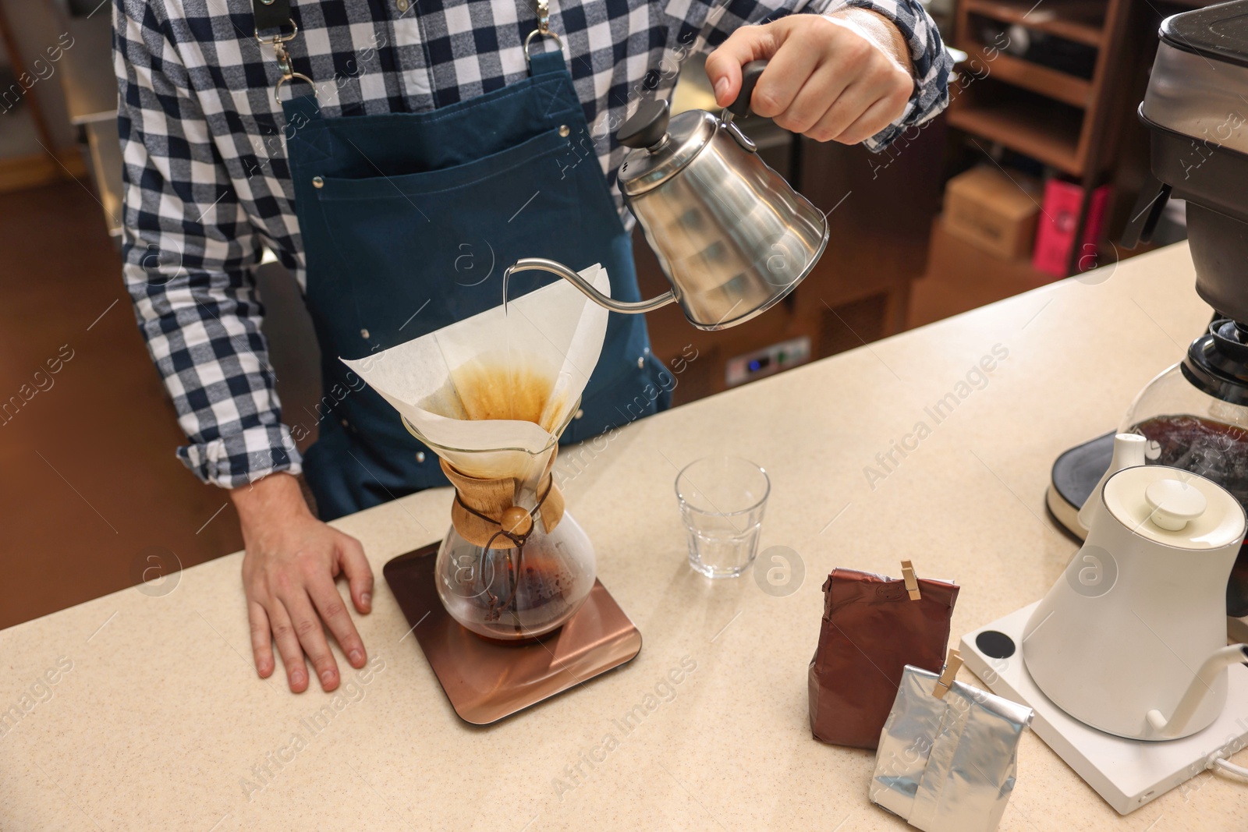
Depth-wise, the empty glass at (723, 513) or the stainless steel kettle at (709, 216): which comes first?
stainless steel kettle
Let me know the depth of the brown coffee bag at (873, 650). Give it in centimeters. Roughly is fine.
74
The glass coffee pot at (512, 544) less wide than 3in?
No
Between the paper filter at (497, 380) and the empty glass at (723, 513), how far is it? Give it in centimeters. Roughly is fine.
24
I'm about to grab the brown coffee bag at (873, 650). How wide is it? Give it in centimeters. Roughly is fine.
8
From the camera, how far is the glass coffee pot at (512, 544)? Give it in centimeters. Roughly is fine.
79
